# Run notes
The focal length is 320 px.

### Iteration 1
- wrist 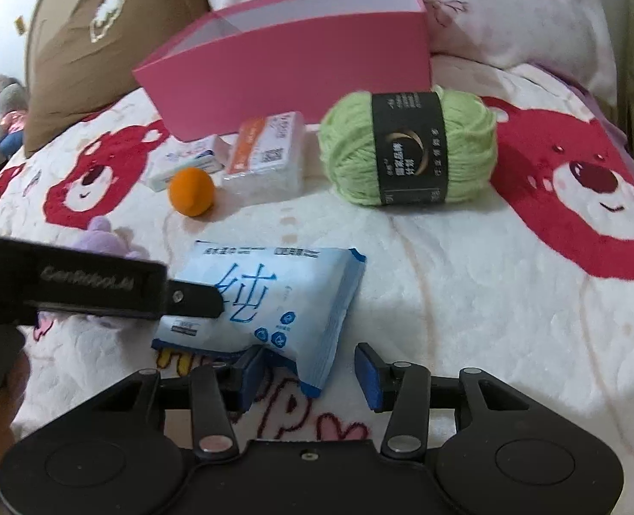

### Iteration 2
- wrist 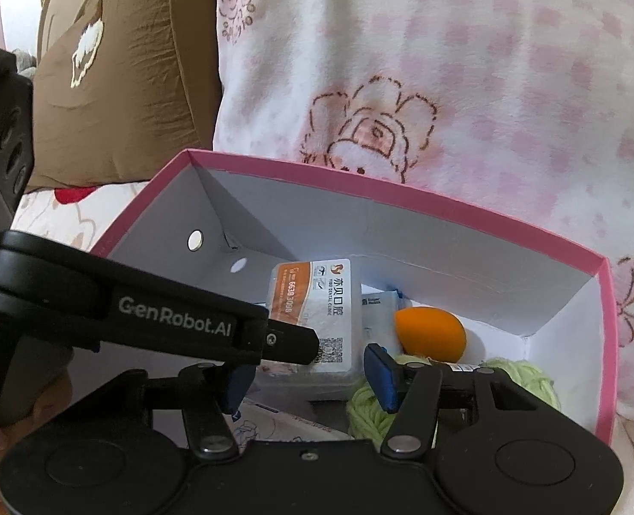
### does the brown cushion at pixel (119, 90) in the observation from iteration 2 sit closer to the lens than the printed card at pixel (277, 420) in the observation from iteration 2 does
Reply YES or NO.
NO

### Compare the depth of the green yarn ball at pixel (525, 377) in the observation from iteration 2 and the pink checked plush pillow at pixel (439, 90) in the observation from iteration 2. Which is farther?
pink checked plush pillow

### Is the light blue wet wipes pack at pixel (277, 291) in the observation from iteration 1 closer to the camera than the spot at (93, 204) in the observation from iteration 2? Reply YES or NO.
YES

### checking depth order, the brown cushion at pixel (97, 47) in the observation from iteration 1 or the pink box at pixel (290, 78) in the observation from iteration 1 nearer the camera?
pink box

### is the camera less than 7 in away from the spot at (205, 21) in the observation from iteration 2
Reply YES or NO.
NO

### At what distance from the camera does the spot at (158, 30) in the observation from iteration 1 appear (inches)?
17.1

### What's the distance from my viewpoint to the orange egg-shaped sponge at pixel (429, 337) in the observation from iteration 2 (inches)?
7.3

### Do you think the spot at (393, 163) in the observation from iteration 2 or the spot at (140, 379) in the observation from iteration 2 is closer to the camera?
spot at (140, 379) in the observation from iteration 2

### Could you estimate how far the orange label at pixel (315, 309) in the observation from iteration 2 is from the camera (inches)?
7.2

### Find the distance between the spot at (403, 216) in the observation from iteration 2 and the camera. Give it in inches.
7.0

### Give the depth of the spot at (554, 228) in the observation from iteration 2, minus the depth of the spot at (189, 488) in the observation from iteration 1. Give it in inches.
4.6

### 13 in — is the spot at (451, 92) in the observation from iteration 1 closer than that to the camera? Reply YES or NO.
YES

